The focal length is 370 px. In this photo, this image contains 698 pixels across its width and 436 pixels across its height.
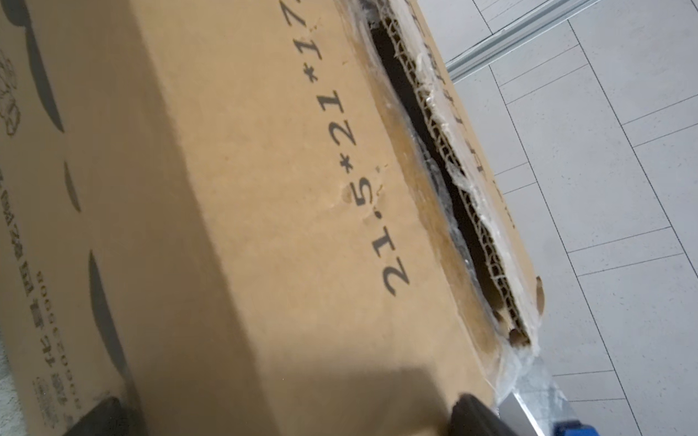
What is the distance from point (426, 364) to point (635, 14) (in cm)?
79.1

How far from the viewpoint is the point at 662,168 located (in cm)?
64.6

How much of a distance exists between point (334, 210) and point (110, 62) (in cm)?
5.5

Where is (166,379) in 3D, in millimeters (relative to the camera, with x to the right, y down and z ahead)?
(-38, 32, 73)

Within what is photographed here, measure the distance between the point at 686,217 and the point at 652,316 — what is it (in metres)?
0.144

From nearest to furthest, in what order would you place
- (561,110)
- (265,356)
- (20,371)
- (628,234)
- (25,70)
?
(265,356), (25,70), (20,371), (628,234), (561,110)

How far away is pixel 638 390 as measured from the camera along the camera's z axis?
2.115 feet

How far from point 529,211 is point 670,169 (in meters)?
0.189

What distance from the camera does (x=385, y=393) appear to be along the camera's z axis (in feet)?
0.274

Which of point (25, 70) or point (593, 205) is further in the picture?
point (593, 205)

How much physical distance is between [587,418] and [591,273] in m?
0.214

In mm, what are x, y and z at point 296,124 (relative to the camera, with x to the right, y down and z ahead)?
(-13, -20, 84)

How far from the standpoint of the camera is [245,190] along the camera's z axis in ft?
0.223

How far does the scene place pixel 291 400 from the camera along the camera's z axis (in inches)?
2.53

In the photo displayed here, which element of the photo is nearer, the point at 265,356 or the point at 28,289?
the point at 265,356

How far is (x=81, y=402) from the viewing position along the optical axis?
0.105 meters

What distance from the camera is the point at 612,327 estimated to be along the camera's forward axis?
66.5cm

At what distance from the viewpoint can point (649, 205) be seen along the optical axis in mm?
652

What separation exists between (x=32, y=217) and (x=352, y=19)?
0.413ft

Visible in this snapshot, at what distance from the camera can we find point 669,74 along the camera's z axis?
647mm

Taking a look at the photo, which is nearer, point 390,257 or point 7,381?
point 390,257

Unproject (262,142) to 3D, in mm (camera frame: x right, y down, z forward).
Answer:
(-18, -15, 74)

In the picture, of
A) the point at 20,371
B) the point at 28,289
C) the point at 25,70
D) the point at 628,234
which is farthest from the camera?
the point at 628,234
